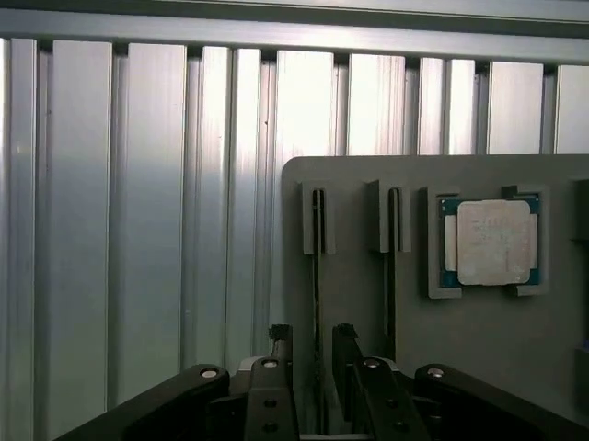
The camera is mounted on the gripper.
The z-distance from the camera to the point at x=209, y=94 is 197mm.
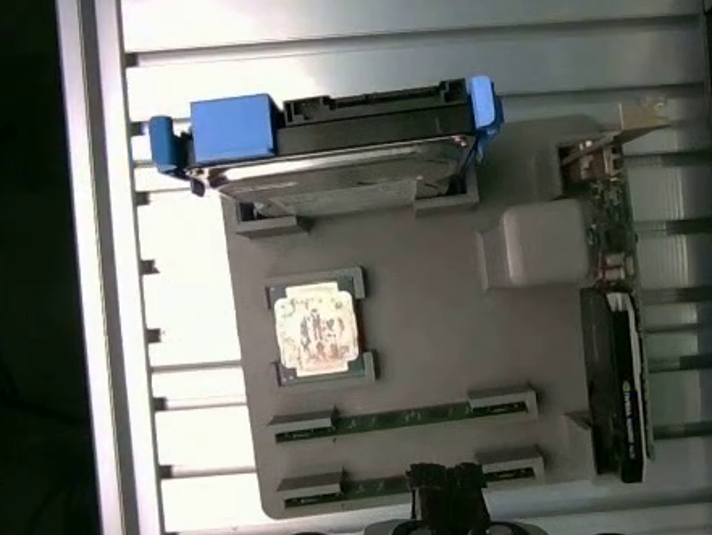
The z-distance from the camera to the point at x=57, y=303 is 1236mm.
